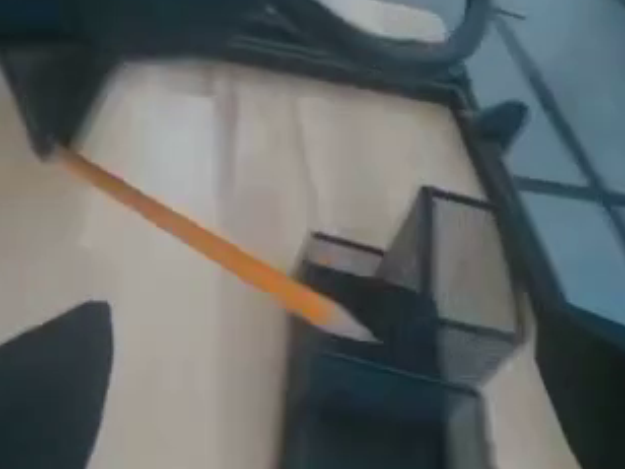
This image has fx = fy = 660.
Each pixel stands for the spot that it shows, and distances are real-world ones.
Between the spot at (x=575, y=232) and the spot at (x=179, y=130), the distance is 6.3 feet.
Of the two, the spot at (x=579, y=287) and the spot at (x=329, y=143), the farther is the spot at (x=579, y=287).
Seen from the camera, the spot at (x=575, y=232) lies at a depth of 7.2 feet.
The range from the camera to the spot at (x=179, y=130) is 1.8 feet.
